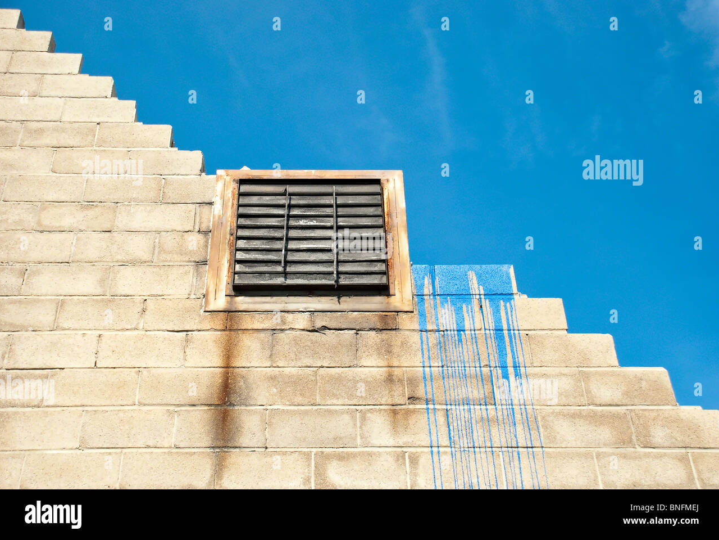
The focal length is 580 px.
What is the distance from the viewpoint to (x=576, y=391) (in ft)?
16.4

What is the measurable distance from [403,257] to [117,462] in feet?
9.91

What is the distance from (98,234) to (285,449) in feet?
8.95

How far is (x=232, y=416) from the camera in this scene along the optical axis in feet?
15.5

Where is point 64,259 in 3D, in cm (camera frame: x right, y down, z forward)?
(-272, -10, 537)

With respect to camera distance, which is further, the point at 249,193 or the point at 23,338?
the point at 249,193

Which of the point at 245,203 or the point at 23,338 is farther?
the point at 245,203

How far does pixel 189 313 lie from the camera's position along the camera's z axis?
204 inches

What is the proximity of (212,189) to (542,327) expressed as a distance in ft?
11.4

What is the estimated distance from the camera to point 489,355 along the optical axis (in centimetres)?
512

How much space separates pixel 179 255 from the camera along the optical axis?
5491 millimetres

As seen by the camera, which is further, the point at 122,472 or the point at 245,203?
the point at 245,203

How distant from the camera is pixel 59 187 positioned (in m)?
5.73

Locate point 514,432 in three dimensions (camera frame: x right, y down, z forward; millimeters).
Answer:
(1276, 1331, 4769)

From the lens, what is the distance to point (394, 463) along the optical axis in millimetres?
4604

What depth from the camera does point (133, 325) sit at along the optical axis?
5101 millimetres

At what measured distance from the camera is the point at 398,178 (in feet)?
20.3

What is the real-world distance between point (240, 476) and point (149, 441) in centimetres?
78

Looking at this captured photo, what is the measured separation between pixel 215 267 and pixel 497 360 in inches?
106

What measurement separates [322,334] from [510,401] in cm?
171
